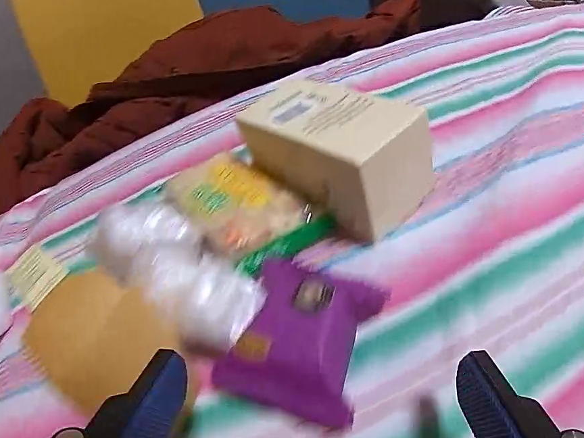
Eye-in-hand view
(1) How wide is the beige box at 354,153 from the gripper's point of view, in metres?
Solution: 0.064 metres
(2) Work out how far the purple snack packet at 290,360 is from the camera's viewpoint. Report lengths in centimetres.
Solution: 14.0 centimetres
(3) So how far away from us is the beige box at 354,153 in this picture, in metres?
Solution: 0.175 metres
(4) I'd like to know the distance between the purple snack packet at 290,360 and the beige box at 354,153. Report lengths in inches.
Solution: 3.5 inches
